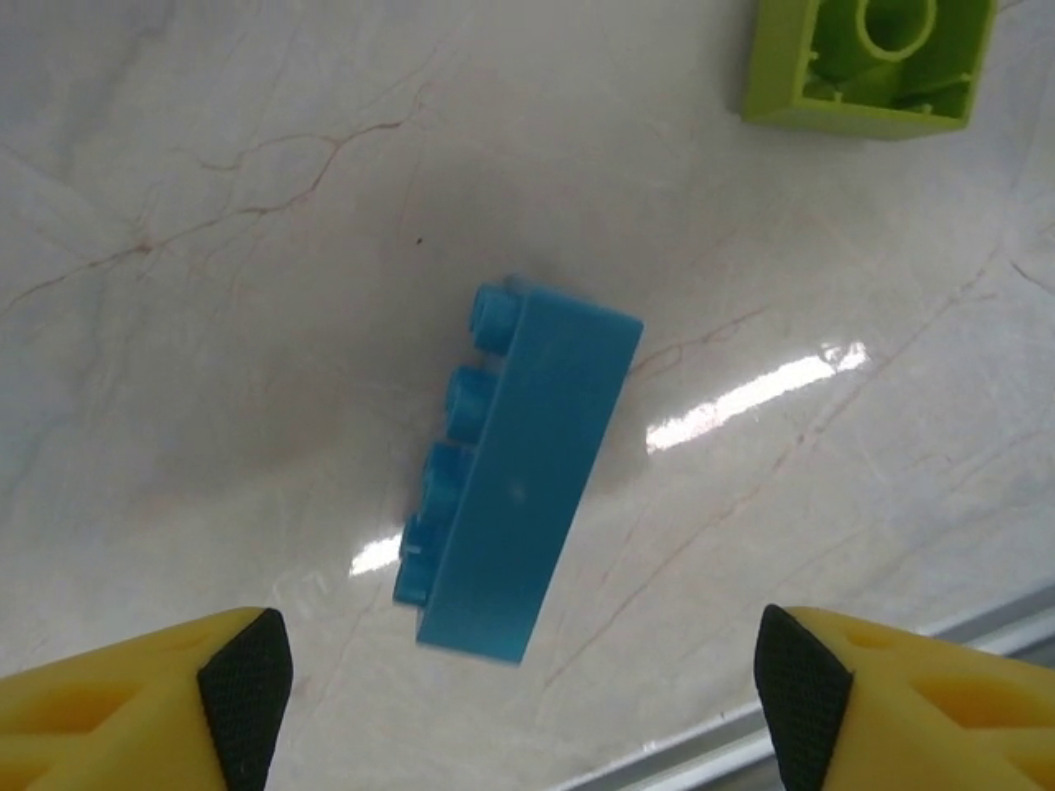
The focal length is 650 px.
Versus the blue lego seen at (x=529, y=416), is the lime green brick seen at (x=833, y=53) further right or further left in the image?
right
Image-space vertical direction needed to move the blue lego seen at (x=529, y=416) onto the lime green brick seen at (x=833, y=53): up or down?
up
